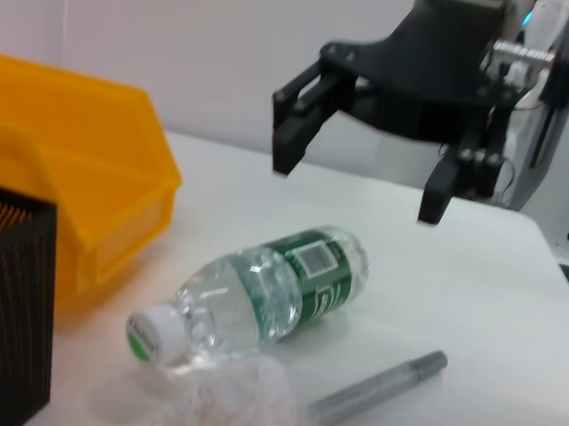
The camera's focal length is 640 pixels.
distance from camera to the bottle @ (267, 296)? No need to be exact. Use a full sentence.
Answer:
The camera sees the bottle @ (267, 296) at a depth of 36 centimetres.
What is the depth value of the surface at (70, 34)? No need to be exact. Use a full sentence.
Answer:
Looking through the camera, the surface at (70, 34) is about 78 centimetres away.
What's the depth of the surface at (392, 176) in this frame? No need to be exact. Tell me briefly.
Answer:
The depth of the surface at (392, 176) is 263 centimetres.
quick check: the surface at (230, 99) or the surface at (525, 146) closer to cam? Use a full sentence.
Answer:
Of the surface at (230, 99) and the surface at (525, 146), nearest the camera position is the surface at (230, 99).
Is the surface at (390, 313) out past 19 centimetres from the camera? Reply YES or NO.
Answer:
YES.
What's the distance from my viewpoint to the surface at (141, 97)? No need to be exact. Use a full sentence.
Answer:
The surface at (141, 97) appears at a camera distance of 45 centimetres.
